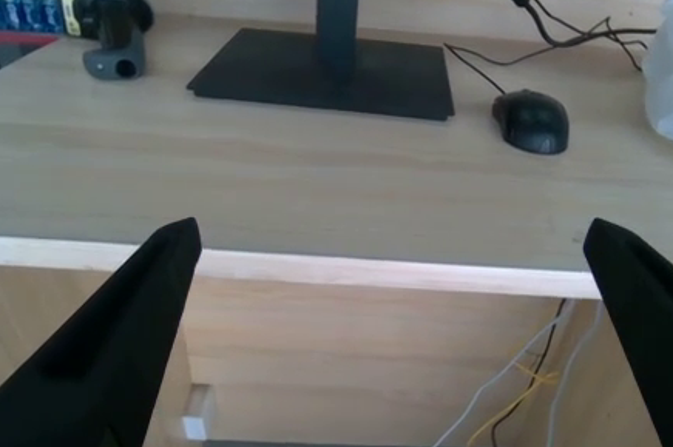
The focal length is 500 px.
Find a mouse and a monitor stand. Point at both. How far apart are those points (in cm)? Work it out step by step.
Mouse: pixel (530, 113), depth ≈ 37.6 cm
Monitor stand: pixel (331, 70), depth ≈ 45.7 cm
Offset across the image ≈ 16.6 cm
Depth offset = 45.7 − 37.6 = 8.1 cm
Distance = √(offset across the image² + depth offset²) = √(16.6² + 8.1²) = 18.5 cm
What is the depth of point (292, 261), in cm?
25.3
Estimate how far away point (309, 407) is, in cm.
107.3
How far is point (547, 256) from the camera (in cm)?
27.1
